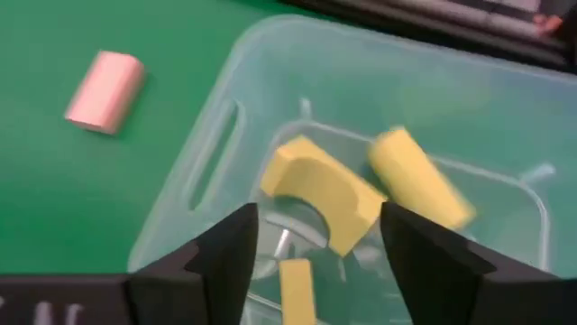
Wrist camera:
1. What planar move lines the claw up with the tan-pink block @ <96, 111>, no forward motion?
Move 14.7 cm left and 1.8 cm up.
2. What advance is still needed to bring the fingertips level with the yellow block @ <305, 175>?
Roughly 5.0 cm.
3. Still short of the tan-pink block @ <96, 111> after the jaws advance 5.7 cm straight ahead? Reply YES or NO.
YES
